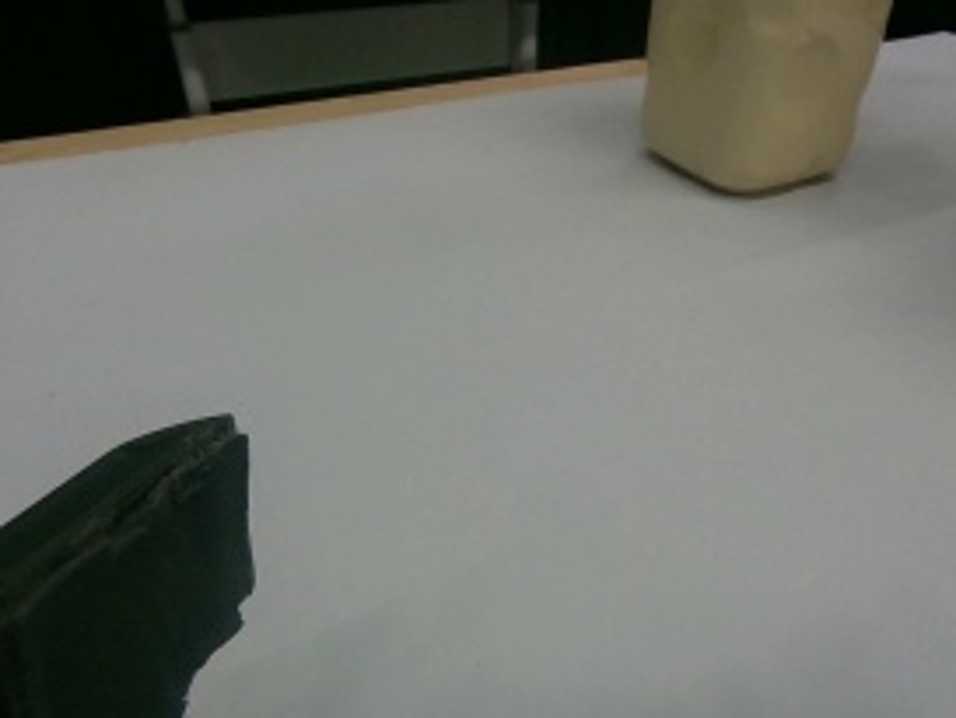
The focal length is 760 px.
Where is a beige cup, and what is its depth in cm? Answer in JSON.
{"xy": [758, 61], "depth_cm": 30.8}
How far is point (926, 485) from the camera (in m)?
0.207
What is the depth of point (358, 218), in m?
0.319
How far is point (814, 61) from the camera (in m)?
0.314
